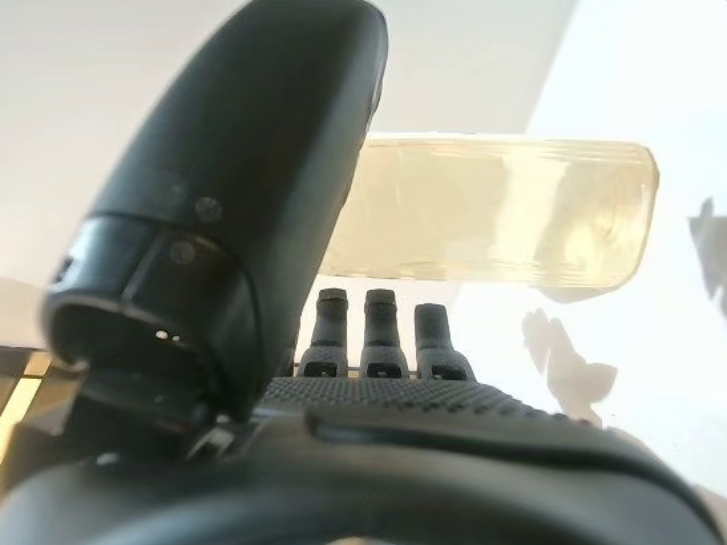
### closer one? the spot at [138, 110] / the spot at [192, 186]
The spot at [192, 186]

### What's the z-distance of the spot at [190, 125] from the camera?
5.6 cm

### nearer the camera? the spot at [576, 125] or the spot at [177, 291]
The spot at [177, 291]

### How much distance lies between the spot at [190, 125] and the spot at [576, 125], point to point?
19.5 cm

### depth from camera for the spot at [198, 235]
5.1 cm

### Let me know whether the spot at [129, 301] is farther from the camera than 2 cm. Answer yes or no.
Yes

